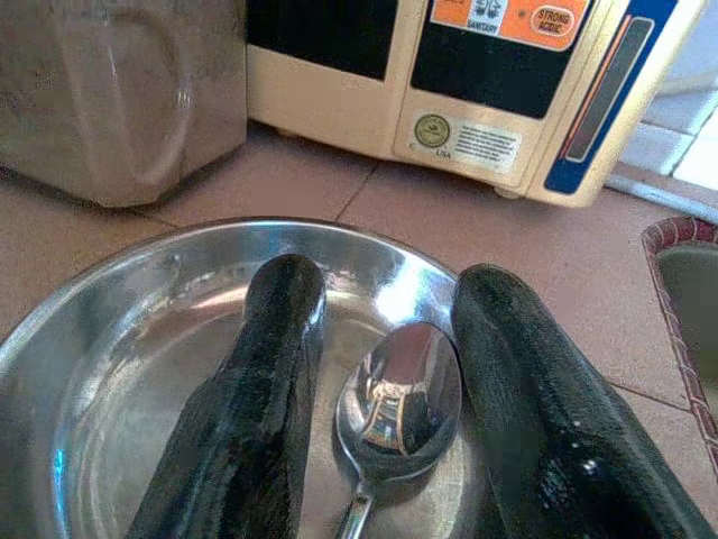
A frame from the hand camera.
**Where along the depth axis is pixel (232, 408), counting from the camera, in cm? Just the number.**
6

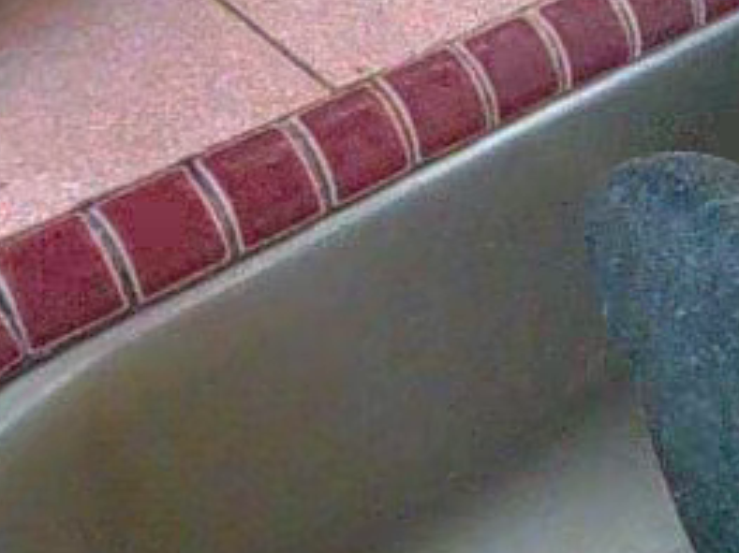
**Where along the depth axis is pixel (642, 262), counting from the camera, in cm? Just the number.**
10

